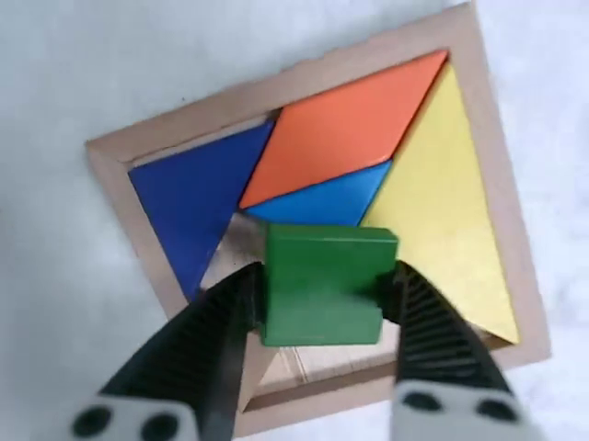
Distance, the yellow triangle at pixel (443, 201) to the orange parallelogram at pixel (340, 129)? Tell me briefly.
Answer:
It comes to 3.8 centimetres.
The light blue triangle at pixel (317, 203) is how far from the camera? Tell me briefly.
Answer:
Roughly 12.7 centimetres.
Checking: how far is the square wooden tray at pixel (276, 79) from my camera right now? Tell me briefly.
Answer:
Looks like 11.8 centimetres.
